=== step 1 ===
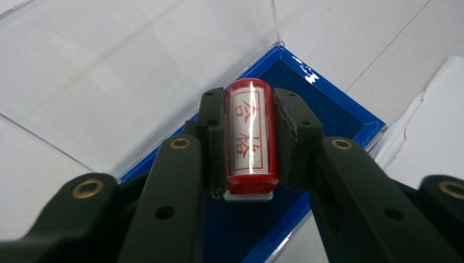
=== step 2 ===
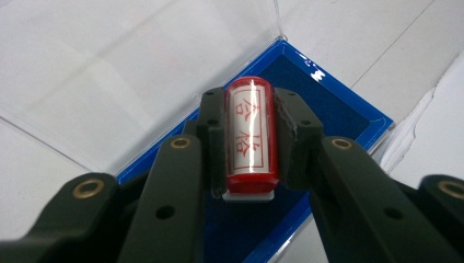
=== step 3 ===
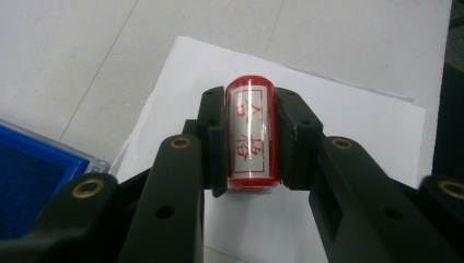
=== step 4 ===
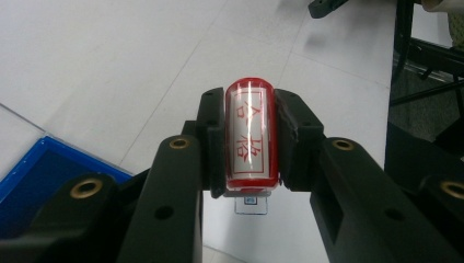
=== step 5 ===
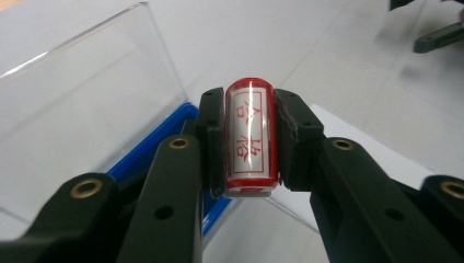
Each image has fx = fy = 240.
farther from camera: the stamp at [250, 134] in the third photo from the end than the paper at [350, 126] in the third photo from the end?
No
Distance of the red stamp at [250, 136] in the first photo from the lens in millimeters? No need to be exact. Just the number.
100
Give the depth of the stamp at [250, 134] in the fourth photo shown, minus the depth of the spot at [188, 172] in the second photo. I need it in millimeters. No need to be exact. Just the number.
34
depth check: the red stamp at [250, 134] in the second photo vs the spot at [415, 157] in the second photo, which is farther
spot at [415, 157] in the second photo
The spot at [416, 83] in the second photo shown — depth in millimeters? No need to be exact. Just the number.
154
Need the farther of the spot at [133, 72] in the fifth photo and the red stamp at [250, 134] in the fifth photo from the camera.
spot at [133, 72] in the fifth photo
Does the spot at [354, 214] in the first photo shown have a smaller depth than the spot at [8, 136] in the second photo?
Yes
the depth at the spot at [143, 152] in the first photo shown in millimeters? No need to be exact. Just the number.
153
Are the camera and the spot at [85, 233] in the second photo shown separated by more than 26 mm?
Yes
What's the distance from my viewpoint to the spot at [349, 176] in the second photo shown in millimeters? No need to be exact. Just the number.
64
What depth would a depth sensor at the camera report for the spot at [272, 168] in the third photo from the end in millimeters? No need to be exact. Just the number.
97
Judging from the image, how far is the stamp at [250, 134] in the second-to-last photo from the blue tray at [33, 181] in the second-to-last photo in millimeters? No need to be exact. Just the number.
156
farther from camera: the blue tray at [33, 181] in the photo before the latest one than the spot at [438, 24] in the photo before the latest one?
No
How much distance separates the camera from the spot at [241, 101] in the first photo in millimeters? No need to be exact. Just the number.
106
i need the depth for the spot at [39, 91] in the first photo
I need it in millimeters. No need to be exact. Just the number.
173
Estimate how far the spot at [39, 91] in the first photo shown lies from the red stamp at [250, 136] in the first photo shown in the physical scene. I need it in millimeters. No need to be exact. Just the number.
169
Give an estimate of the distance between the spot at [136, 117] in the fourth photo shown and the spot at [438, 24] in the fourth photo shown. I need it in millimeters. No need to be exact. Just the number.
914
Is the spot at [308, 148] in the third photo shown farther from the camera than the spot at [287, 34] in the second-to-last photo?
No
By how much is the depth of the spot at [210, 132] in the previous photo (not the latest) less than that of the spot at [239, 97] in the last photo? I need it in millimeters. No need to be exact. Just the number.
23
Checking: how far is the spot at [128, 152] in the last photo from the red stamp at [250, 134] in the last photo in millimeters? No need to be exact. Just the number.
136
